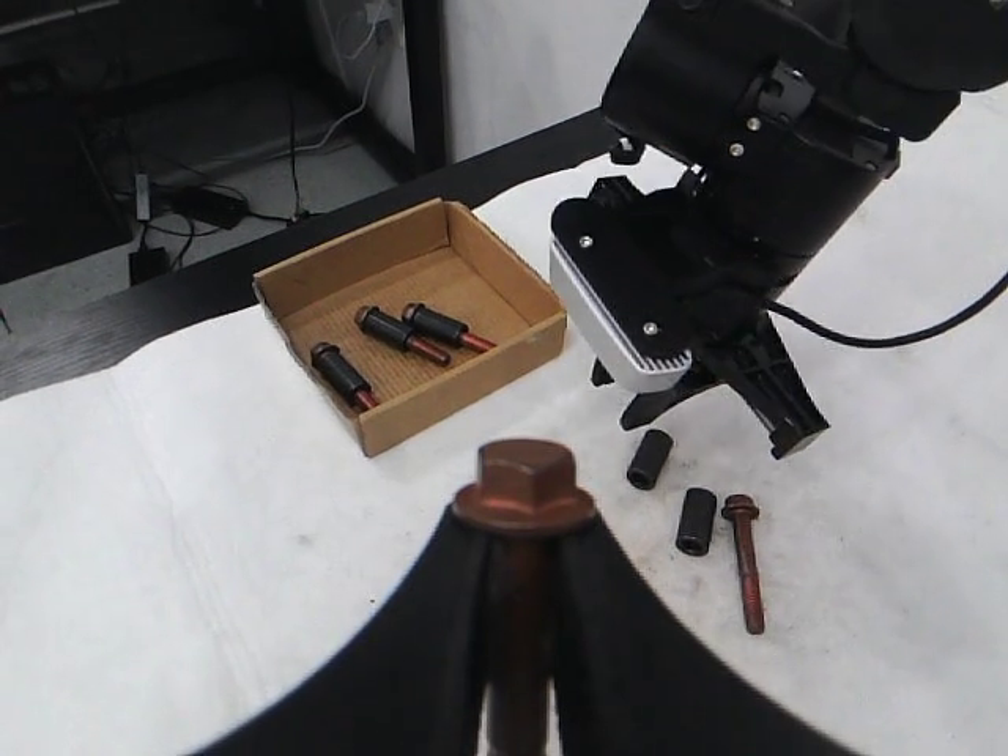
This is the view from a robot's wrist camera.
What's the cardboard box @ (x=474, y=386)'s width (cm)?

16 centimeters.

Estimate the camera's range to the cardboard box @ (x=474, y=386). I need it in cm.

48 centimeters.

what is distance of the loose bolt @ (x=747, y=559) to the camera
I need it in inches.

16 inches.

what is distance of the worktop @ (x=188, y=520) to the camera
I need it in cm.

44 centimeters.

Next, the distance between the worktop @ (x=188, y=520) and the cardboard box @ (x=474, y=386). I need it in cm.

18 centimeters.

